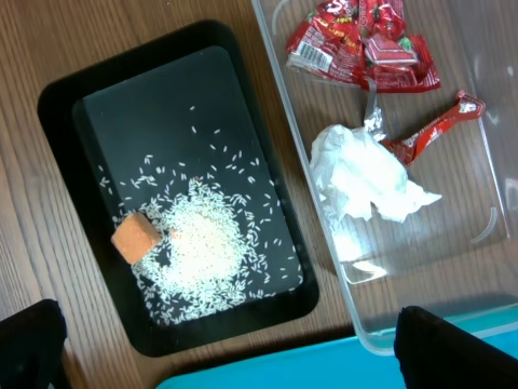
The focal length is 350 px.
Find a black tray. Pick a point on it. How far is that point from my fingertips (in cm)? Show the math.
Where the fingertips would meet: pixel (227, 319), depth: about 9.5 cm
Black tray: pixel (86, 108), depth: about 34.0 cm
Forward = object depth - fingertip depth = 34.0 - 9.5 = 24.5 cm
Right of the fingertips: about -14.0 cm
Down from the fingertips: about -11.8 cm
Distance = sqrt(forward^2 + right^2 + down^2) = sqrt(24.5^2 + (-14.0)^2 + (-11.8)^2) = 30.6 cm
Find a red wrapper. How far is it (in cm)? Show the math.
Location: (345, 22)
Opposite edges: (286, 46), (425, 46)
Size in pixels = 425 - 286 = 139 px
Real size: about 11.4 cm
Depth = focal length * real size / size in pixels = 350 * 11.4 / 139 = 28.7 cm
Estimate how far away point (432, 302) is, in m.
0.341
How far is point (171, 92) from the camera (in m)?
0.331
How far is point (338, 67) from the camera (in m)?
0.307
